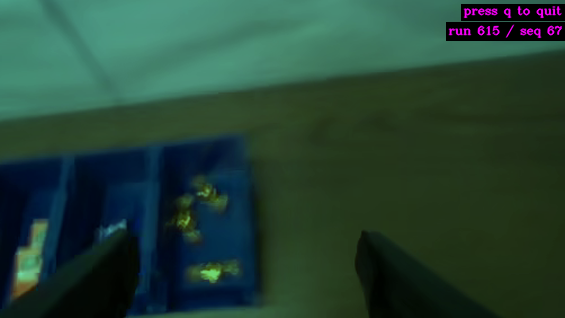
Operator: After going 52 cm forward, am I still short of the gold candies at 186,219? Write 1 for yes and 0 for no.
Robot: 0
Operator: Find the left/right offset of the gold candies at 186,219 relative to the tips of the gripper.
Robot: 8.0 cm left
